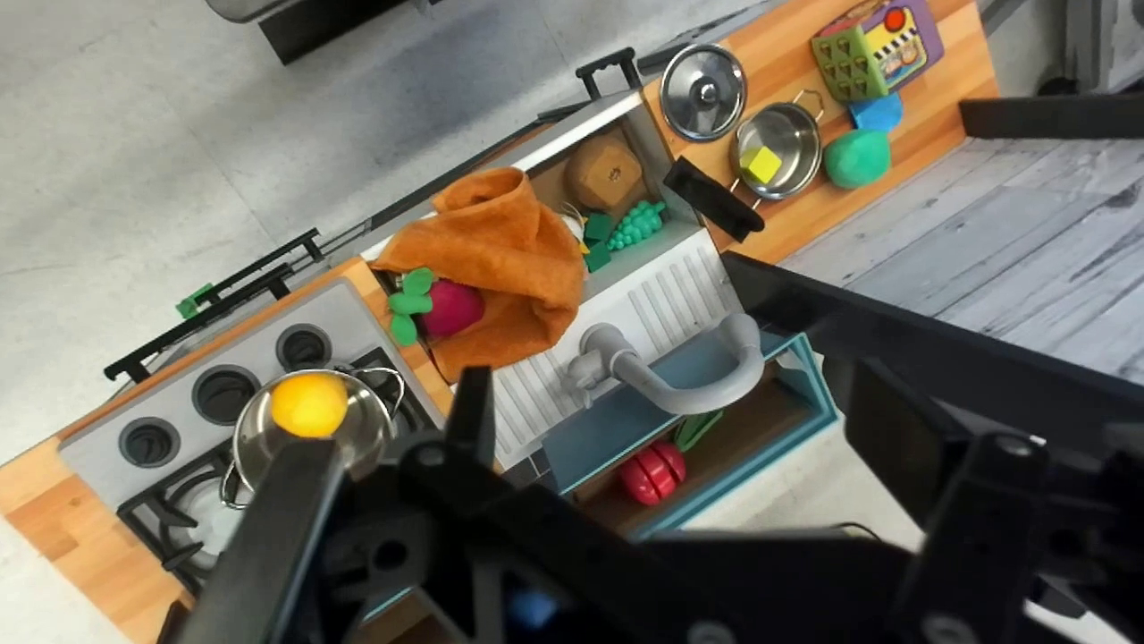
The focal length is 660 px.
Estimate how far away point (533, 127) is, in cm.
106.0
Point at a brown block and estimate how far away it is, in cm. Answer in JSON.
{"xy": [603, 171], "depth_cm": 69.4}
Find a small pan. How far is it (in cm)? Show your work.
Location: (779, 148)
Endpoints: (778, 103), (778, 199)
Span in pixels = 199 − 103 = 96 px
True span ≈ 9.8 cm
Depth = focal length × true span / span in pixels = 660 × 9.8 / 96 = 67.4 cm
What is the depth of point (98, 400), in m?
1.085
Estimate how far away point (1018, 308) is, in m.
0.473
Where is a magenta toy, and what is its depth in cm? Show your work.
Location: (451, 309)
Endpoints: (445, 338), (459, 284)
Span in pixels = √((459 − 445)² + (338 − 284)²) = 56 px
True span ≈ 6.0 cm
Depth = focal length × true span / span in pixels = 660 × 6.0 / 56 = 70.7 cm
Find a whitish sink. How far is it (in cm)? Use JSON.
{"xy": [679, 215], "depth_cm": 74.0}
